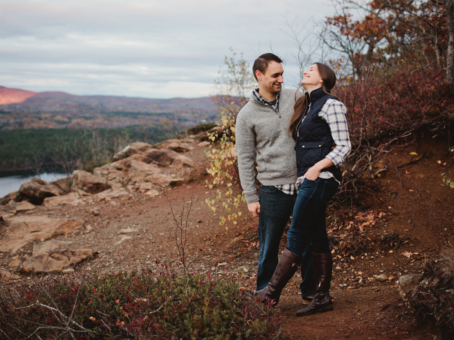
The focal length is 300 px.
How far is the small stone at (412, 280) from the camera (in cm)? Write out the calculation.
Edge pixels: (398, 280), (422, 276)
Actual size ≈ 20.2 cm
Size in pixels = √((422 - 398)² + (280 - 276)²) = 24 px
Depth = focal length × actual size / size in pixels = 300 × 20.2 / 24 = 252.5 cm
